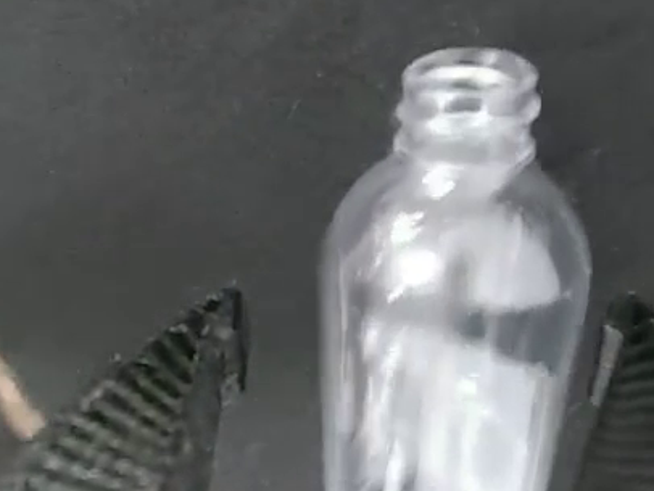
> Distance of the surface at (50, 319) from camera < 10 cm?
no
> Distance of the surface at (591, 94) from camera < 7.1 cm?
no
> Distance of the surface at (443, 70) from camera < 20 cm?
yes
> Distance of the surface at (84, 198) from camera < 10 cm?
no
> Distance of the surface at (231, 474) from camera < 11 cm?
no
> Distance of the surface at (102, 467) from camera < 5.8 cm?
no
